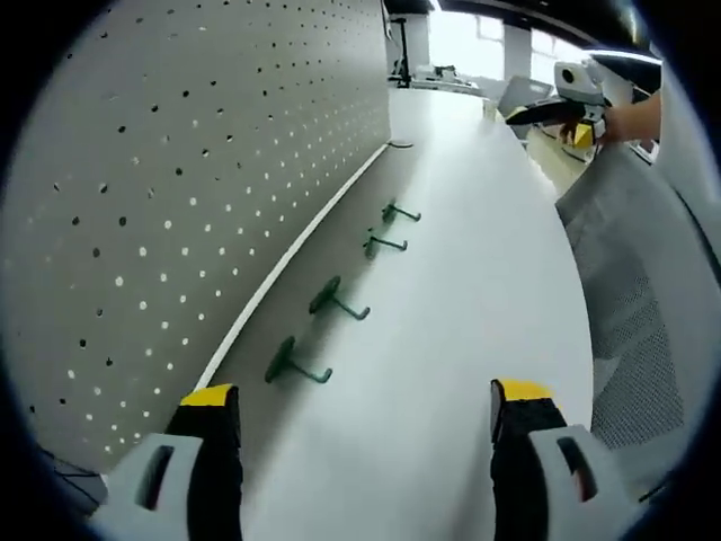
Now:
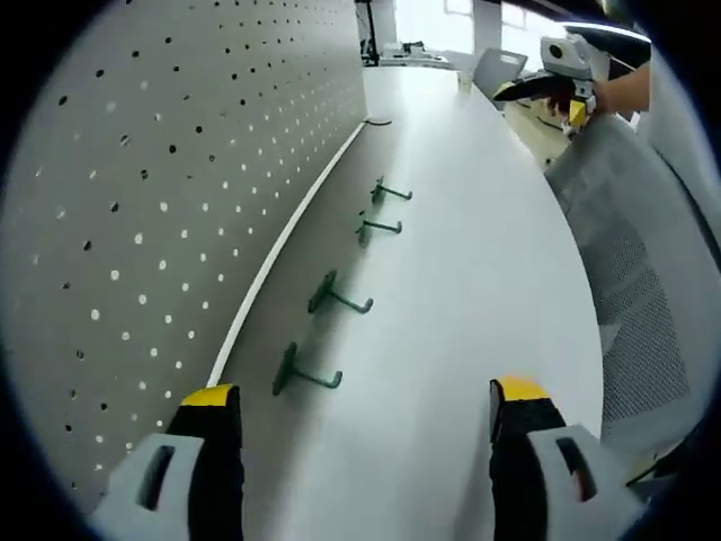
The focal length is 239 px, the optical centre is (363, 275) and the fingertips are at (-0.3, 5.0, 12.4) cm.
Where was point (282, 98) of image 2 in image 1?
[307, 116]
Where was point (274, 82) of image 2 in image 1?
[301, 101]
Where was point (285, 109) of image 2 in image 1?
[309, 127]
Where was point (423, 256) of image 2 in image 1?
[424, 273]
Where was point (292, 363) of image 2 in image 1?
[288, 356]
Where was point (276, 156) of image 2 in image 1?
[298, 169]
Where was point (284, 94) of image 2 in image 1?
[309, 112]
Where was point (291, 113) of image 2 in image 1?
[314, 130]
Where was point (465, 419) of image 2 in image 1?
[462, 423]
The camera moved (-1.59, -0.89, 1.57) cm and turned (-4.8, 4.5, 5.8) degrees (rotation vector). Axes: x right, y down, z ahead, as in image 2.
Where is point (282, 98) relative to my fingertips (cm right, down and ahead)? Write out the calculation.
Same point in image 1: (307, 116)
Lens distortion: too large to triangulate
Depth by eye ~ 18.2 cm
Right of the camera ~ -8.2 cm
Down from the camera ~ -17.8 cm
Offset = (right, down, depth) - fingertips = (-8.2, -17.8, 18.2) - (-0.3, 5.0, 12.4) = (-7.9, -22.8, 5.8) cm
If I closed now, would that point be between the fingertips? no
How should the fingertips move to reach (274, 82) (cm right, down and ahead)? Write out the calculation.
Same point in image 1: (301, 101)
Lens distortion: too large to triangulate
Depth by eye ~ 16.1 cm
Right of the camera ~ -8.5 cm
Down from the camera ~ -18.5 cm
Offset = (right, down, depth) - fingertips = (-8.5, -18.5, 16.1) - (-0.3, 5.0, 12.4) = (-8.2, -23.5, 3.7) cm
If I closed now, would that point be between the fingertips? no
